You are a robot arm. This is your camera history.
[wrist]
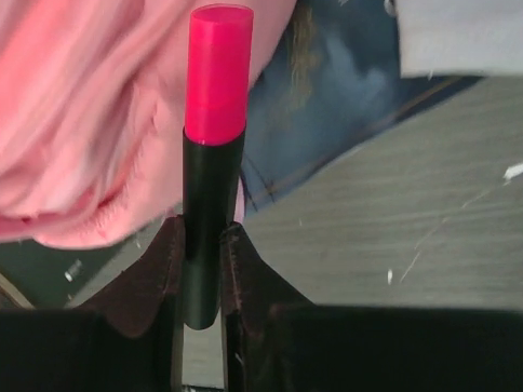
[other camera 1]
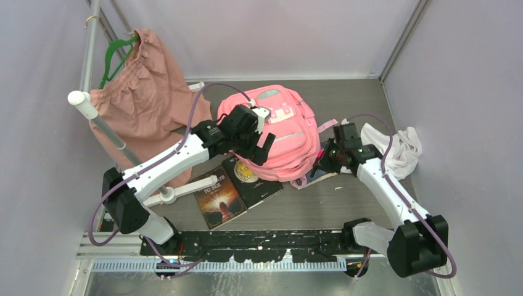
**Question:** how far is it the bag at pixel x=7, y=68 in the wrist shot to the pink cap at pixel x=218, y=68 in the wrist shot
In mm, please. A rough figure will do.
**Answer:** Approximately 111 mm.

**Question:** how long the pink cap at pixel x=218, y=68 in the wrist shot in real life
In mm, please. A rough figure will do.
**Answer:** I'd put the pink cap at pixel x=218, y=68 in the wrist shot at 31 mm.

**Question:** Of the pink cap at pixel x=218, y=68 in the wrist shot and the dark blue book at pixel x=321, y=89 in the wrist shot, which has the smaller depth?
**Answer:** Pretty sure it's the pink cap.

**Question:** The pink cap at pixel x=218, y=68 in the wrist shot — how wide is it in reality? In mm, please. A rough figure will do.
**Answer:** Maybe 13 mm.

